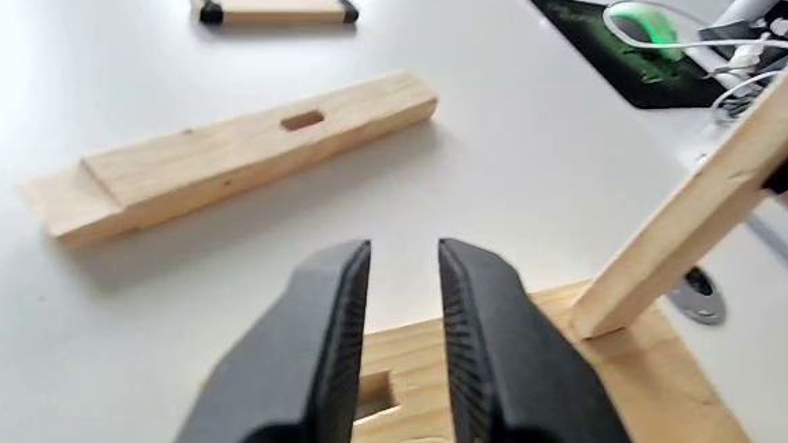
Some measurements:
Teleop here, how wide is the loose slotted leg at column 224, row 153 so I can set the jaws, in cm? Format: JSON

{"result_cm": 4.0}

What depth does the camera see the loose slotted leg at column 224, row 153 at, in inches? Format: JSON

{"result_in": 8.3}

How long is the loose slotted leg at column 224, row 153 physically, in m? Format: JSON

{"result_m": 0.242}

